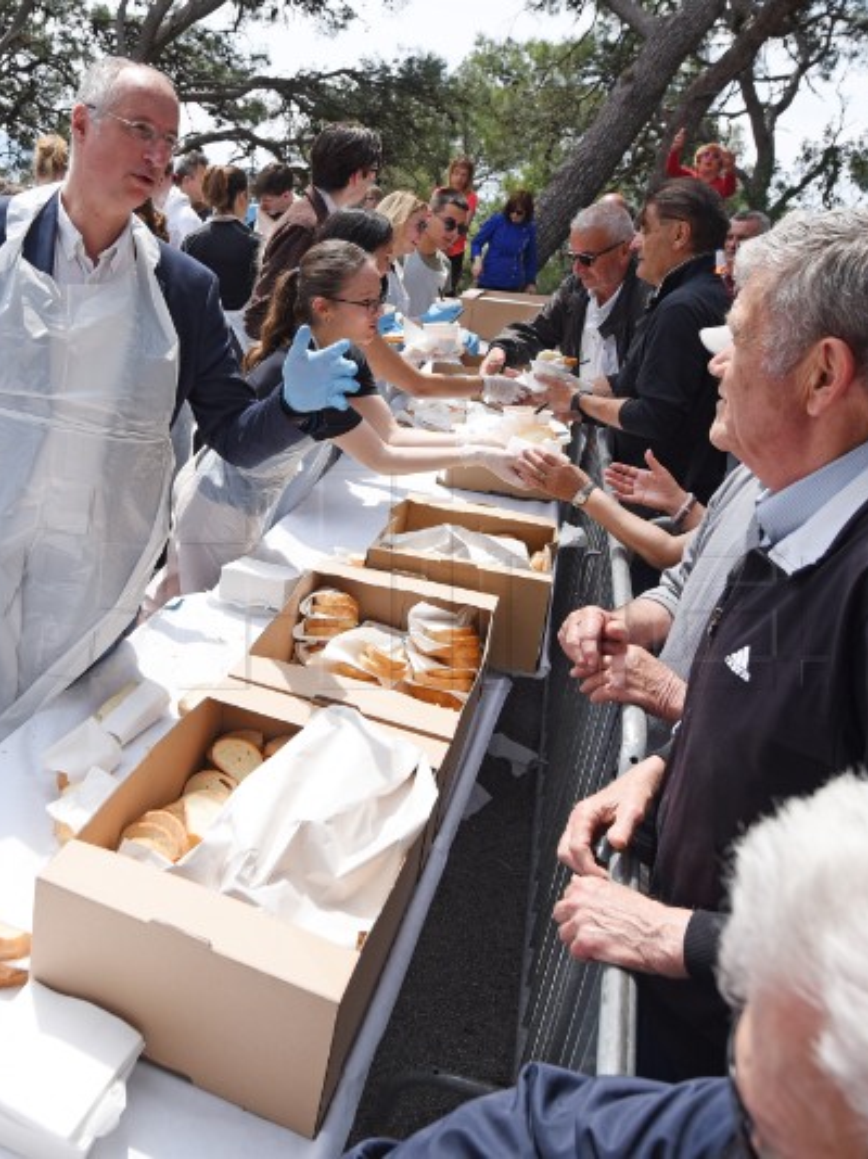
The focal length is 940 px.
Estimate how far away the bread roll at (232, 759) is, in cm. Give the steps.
Opposite edges: (216, 740), (254, 770)
Physical size ≈ 8.4 cm
Size in the image = √((254 - 216)² + (770 - 740)²) = 48 px
Depth = focal length · physical size / size in the image = 940 · 8.4 / 48 = 164.5 cm
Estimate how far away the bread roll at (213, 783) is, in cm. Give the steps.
Opposite edges: (184, 787), (236, 785)
Physical size ≈ 8.9 cm
Size in the image = √((236 - 184)² + (787 - 785)²) = 52 px
Depth = focal length · physical size / size in the image = 940 · 8.9 / 52 = 160.9 cm
